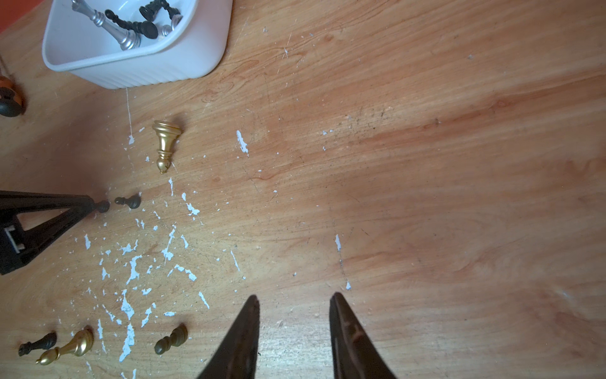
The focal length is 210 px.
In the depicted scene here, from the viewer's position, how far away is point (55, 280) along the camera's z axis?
0.294 metres

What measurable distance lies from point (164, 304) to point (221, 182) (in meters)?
0.139

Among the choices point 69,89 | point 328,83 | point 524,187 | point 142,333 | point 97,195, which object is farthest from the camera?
point 69,89

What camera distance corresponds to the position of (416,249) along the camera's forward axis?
0.169 m

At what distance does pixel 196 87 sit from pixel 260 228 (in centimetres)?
18.8

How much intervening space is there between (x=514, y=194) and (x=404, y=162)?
7.6 centimetres

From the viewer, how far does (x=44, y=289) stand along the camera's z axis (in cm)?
29.7

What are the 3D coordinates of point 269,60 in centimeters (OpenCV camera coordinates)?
(-3.1, -13.0, 24.1)

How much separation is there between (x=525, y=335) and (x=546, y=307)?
22 mm

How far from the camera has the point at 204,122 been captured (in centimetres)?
25.7

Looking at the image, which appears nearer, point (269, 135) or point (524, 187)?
point (524, 187)

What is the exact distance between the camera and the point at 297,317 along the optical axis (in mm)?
188

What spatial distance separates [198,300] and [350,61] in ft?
0.900

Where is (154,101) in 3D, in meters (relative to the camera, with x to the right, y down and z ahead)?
(-0.193, -0.106, 0.289)

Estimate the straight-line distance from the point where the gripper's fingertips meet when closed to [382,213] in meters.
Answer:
0.115

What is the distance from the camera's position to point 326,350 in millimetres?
177

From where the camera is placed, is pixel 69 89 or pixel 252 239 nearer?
pixel 252 239

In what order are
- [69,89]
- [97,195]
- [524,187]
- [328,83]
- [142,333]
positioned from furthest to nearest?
1. [69,89]
2. [97,195]
3. [142,333]
4. [328,83]
5. [524,187]

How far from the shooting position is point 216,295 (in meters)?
0.216

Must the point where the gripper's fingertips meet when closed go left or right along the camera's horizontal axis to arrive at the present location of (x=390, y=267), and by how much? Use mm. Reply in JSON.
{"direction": "right", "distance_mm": 76}

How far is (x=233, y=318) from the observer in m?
0.207

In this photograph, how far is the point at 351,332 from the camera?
2.84 inches

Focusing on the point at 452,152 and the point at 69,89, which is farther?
the point at 69,89

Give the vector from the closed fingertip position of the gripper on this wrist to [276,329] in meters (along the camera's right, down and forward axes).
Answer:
(-0.019, 0.072, 0.098)

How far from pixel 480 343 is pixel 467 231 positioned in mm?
71

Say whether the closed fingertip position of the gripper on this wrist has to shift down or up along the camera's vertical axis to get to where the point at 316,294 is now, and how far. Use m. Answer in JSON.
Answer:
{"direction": "down", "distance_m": 0.039}

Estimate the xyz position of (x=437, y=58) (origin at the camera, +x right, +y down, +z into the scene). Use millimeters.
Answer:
(124, -103, 186)
